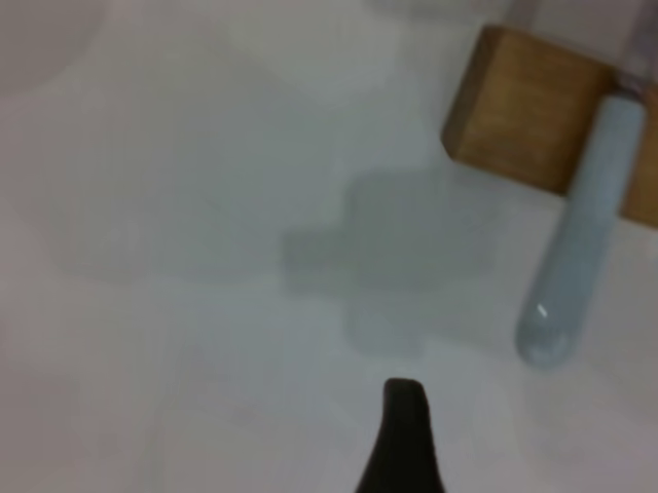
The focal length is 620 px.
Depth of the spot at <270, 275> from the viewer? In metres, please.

0.193 m

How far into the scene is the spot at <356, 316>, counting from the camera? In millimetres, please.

194 mm

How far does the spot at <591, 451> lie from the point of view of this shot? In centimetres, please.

19.8 cm

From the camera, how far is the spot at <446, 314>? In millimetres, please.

191 mm

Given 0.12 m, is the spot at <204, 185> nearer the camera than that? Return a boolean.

false

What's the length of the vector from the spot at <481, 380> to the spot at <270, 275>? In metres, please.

0.073 m

